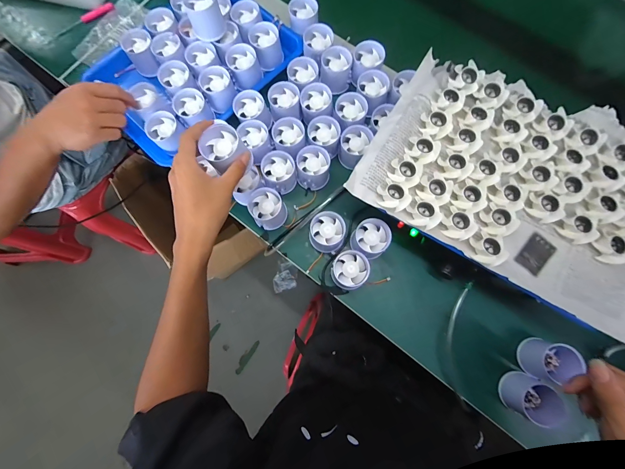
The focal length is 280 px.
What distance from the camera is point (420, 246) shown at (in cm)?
44.8

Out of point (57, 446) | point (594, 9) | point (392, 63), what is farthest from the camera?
point (57, 446)

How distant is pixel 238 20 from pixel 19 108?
52.1 centimetres

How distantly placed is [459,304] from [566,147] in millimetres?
259

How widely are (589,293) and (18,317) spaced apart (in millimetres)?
2049

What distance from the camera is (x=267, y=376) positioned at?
110.5 centimetres

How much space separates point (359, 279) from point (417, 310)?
0.11 m

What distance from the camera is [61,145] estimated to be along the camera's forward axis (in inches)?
16.60

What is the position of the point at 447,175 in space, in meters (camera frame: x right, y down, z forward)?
(0.181, -0.080, 0.381)

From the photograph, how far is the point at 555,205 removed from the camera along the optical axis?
0.37 metres

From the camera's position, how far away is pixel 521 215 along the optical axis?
14.79 inches

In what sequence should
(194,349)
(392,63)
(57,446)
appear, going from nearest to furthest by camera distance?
(194,349)
(392,63)
(57,446)

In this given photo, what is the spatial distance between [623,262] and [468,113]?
26.3cm

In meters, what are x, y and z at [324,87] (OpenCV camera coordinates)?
(0.019, -0.238, 0.462)

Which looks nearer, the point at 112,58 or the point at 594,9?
the point at 112,58

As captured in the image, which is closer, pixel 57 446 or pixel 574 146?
pixel 574 146

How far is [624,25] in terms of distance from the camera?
60.3 cm

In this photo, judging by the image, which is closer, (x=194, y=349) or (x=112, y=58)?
(x=194, y=349)

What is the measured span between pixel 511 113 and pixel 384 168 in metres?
0.20

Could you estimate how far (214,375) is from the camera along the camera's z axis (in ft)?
3.56

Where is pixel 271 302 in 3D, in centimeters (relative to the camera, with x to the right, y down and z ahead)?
(-16.7, 27.7, 115.5)

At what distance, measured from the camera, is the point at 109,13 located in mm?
559

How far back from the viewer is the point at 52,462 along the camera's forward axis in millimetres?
1285
